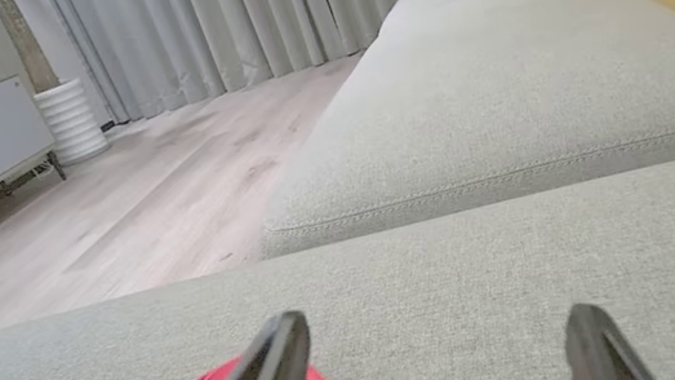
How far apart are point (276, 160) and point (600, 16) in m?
1.465

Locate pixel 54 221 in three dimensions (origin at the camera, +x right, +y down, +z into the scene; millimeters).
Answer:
(-1008, 126, 2462)

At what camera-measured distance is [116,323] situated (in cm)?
44.2

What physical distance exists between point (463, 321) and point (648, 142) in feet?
1.124

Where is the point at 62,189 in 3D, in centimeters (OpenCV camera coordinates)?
(-116.9, 1.2, 295.7)

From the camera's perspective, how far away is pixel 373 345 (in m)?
0.291

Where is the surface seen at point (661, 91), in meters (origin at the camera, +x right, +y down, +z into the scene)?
(0.299, -0.093, 0.572)

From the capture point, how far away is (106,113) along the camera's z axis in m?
4.137

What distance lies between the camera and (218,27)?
12.659ft

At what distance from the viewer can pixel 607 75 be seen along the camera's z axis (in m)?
0.623

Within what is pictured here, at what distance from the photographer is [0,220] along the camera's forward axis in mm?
2759

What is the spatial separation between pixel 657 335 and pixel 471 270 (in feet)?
0.368

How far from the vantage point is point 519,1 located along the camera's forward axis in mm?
1185

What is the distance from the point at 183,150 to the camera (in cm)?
286.3

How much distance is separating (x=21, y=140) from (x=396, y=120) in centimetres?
260.8

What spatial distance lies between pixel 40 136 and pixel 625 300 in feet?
10.250

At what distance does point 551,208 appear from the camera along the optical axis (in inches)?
14.37

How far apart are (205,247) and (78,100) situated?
200.2 centimetres
